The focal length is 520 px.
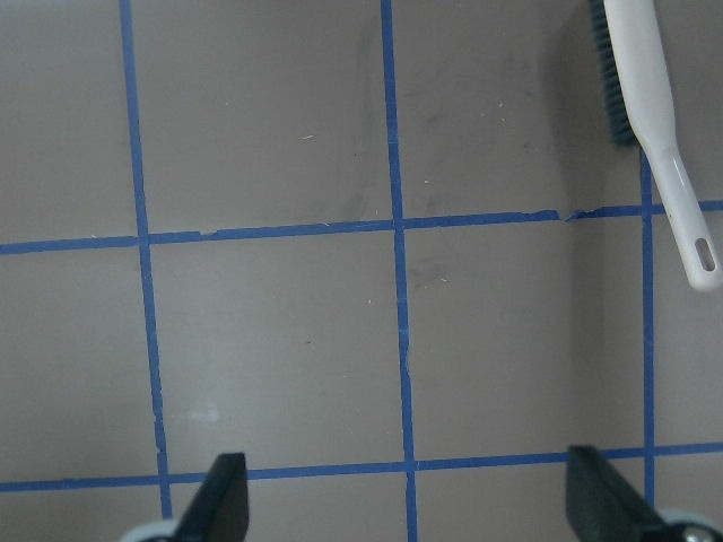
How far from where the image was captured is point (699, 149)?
0.494 metres

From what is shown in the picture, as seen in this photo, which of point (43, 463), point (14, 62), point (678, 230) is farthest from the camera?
point (43, 463)

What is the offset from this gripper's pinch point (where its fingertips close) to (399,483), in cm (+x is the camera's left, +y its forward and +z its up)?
(-2.4, 36.0, -15.2)

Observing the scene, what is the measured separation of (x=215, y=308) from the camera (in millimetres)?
506

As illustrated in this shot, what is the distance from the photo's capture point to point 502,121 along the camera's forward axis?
0.492 metres

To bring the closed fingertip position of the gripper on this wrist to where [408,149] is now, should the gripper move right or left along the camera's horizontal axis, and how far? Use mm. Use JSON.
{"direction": "right", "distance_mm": 31}

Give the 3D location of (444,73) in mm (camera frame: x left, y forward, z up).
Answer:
(-76, 488, 185)

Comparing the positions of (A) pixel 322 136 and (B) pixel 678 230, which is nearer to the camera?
(B) pixel 678 230

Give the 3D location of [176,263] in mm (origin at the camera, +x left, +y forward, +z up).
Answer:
(178, 502, 9)

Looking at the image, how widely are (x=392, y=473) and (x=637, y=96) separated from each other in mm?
410

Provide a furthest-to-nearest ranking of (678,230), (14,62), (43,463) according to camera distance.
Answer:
(43,463), (14,62), (678,230)

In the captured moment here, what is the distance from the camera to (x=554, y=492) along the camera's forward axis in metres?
0.522

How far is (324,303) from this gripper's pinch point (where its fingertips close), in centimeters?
35.0

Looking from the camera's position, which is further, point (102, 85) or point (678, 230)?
point (102, 85)

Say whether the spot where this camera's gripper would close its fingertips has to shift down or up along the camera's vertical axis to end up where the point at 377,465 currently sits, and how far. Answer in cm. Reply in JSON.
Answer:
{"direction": "down", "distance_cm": 13.3}

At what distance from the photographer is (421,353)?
0.510 meters

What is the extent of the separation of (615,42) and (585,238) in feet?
0.567

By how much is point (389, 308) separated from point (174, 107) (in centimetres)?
27.7

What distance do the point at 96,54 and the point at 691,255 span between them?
54.8cm

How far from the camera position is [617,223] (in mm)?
500

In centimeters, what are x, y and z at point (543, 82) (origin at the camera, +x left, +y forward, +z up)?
(-16.9, 48.9, 17.7)

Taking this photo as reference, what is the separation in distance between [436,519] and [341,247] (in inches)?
11.34

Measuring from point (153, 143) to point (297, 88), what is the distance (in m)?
0.146

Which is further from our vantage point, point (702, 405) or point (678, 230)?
point (702, 405)

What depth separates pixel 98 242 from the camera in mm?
501

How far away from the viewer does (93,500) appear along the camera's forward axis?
52.2cm

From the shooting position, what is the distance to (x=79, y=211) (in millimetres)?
498
